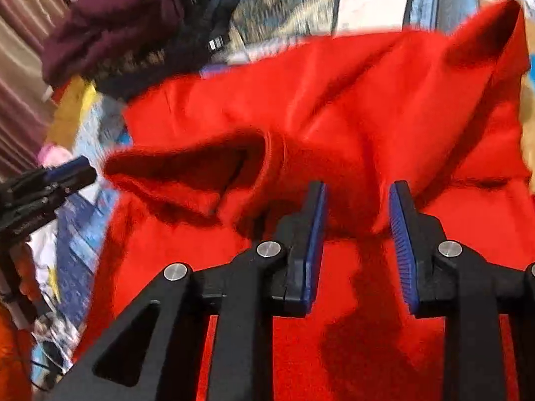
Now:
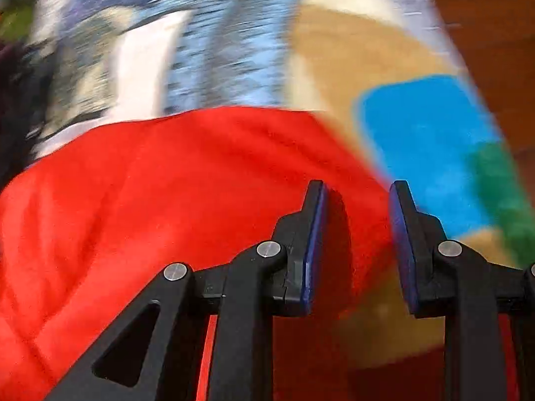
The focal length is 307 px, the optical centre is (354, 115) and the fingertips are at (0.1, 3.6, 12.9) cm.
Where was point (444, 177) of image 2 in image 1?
out of view
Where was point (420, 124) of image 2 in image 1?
out of view
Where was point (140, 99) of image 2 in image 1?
[379, 27]
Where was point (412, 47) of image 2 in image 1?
out of view
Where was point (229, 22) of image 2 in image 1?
out of view
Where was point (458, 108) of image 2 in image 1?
out of view
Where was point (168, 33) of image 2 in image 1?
out of view
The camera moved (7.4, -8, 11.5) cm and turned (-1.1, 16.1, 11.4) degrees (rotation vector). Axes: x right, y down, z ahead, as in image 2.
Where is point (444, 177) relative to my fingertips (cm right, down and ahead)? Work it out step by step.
Same point in image 1: out of view, so can't triangulate
Depth by eye ≈ 16.3 cm
Right of the camera ≈ 5.0 cm
Down from the camera ≈ 3.5 cm
Offset = (right, down, depth) - fingertips = (5.0, 3.5, 16.3) - (0.1, 3.6, 12.9) = (4.9, -0.1, 3.4) cm
Is that point where the fingertips would close? no
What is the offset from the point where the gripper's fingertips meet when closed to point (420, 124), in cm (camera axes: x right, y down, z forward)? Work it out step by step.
Same point in image 1: out of view, so can't triangulate
Depth by eye ≈ 18.4 cm
Right of the camera = (x - centre x) * depth / focal length = (420 - 354) * 18.4 / 307 = 4.0 cm
Down from the camera = (y - centre y) * depth / focal length = (124 - 115) * 18.4 / 307 = 0.5 cm
Offset = (right, down, depth) - fingertips = (4.0, 0.5, 18.4) - (0.1, 3.6, 12.9) = (3.9, -3.1, 5.5) cm
Is that point where the fingertips would close? no
